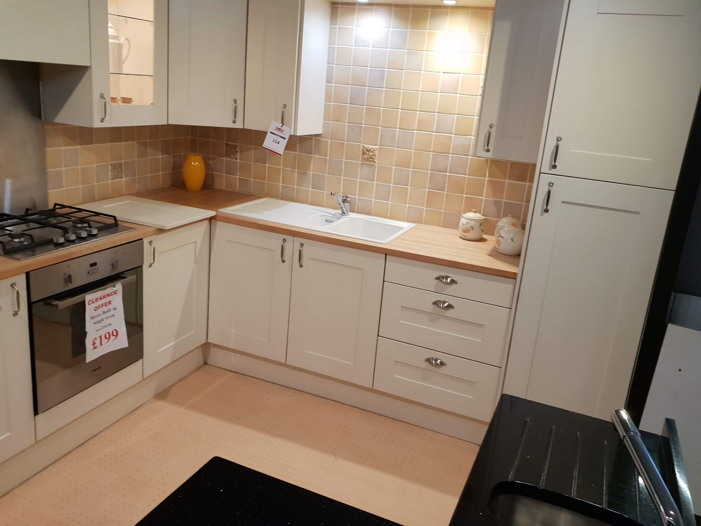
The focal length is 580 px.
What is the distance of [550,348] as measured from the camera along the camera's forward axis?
2500mm

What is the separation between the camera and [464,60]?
2922 mm

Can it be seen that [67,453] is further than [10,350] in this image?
Yes

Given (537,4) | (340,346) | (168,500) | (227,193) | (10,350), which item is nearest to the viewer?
(168,500)

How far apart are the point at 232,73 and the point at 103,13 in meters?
0.75

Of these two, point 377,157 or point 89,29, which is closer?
point 89,29

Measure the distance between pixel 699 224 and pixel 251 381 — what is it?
227 cm

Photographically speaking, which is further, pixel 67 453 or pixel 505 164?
pixel 505 164

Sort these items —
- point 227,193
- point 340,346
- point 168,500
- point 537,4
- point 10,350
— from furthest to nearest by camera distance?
point 227,193, point 340,346, point 537,4, point 10,350, point 168,500

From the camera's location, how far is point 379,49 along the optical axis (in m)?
3.07

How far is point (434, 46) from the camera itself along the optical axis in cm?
296

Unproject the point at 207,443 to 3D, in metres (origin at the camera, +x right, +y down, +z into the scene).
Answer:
(-0.64, 0.81, 2.62)

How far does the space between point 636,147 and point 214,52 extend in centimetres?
203

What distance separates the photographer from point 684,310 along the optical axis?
6.64 ft

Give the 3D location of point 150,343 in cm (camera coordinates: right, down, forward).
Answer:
(-96, 39, 279)

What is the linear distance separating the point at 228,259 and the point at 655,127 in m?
2.06

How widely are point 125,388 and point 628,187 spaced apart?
2323 millimetres

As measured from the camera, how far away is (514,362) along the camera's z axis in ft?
8.46

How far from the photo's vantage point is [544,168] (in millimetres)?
2359

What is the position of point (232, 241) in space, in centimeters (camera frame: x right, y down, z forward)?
(-62, -11, 305)

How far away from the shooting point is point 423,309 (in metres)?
2.73

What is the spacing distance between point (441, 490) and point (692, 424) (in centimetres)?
100

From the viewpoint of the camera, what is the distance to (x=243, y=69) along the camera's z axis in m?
3.08
